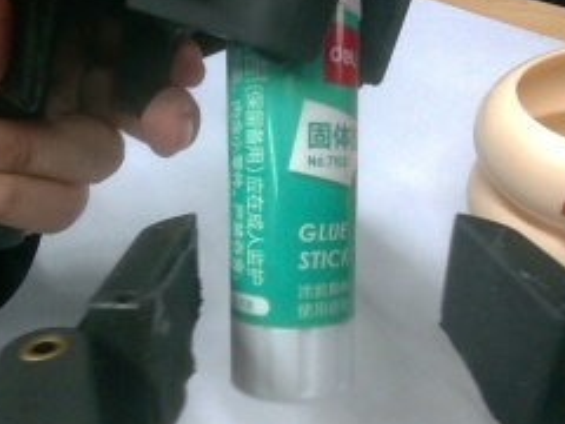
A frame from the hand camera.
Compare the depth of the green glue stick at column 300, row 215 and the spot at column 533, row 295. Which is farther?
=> the green glue stick at column 300, row 215
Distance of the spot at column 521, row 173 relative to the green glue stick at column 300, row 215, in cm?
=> 11.5 cm
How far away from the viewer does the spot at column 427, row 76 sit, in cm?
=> 41.2 cm
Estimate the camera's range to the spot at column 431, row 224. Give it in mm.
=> 290 mm
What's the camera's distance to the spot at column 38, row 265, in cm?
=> 31.1 cm
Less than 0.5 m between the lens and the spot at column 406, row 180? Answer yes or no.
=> yes
